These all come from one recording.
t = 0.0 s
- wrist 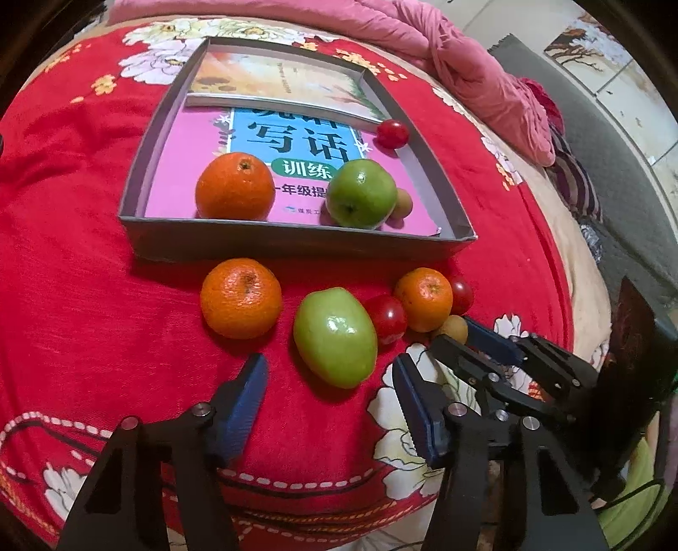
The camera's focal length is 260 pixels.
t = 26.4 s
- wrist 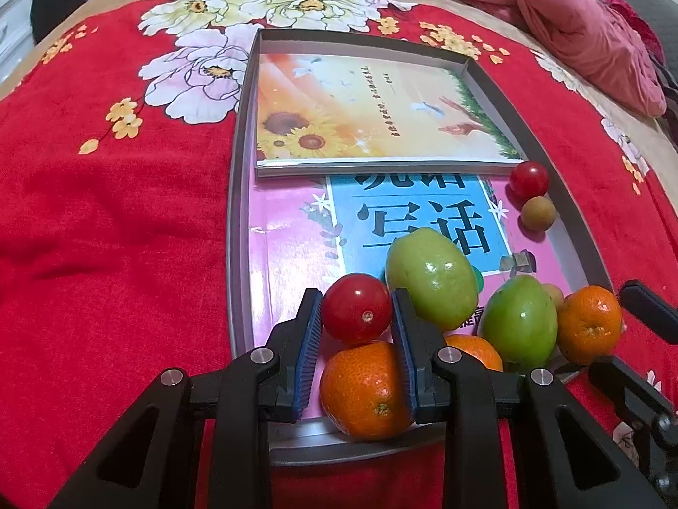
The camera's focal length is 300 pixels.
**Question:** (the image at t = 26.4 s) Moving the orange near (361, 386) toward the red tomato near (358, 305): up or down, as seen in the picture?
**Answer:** up

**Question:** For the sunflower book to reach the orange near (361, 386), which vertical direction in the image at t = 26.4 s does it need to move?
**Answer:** down

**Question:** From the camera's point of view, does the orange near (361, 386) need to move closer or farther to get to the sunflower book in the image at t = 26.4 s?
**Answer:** farther

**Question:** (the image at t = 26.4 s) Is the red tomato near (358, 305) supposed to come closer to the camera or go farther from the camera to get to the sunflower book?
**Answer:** farther

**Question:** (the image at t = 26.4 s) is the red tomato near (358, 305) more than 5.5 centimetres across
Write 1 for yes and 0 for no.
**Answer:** 0

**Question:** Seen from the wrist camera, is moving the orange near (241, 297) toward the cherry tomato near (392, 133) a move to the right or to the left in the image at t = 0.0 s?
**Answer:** right

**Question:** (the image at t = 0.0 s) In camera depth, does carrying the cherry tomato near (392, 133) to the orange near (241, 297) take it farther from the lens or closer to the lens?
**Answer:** closer

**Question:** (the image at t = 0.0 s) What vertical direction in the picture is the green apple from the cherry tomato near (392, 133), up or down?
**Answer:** down

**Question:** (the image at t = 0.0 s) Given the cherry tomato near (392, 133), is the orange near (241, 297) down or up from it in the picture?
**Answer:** down

